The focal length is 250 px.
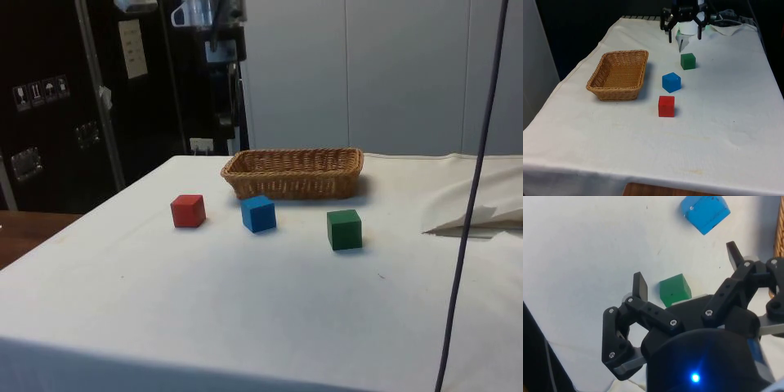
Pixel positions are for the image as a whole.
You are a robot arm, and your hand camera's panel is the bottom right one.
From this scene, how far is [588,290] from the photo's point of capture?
1.732 ft

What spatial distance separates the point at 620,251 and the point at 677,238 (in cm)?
10.8

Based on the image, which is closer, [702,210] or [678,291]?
[702,210]

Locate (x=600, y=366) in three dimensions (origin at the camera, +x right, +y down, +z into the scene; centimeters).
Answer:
(-15.6, 19.6, 71.9)

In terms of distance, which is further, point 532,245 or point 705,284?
point 705,284

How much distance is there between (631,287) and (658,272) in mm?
67

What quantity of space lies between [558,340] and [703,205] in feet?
1.610

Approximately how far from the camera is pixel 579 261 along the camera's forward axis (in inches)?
18.82

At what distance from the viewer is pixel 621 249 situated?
459 mm

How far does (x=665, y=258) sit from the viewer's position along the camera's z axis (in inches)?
18.51

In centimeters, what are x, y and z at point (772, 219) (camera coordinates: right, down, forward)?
(19.7, -13.1, 41.7)

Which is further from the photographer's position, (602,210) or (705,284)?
(705,284)

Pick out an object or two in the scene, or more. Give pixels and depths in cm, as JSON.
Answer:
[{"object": "green cube", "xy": [675, 289], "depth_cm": 46.7}, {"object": "blue cube", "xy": [705, 212], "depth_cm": 35.6}]

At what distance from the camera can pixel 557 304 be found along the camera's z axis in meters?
0.556

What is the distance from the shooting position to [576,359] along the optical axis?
0.696 meters

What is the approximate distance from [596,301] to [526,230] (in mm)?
192

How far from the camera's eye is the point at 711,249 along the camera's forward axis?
456 mm

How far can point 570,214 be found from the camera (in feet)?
1.368
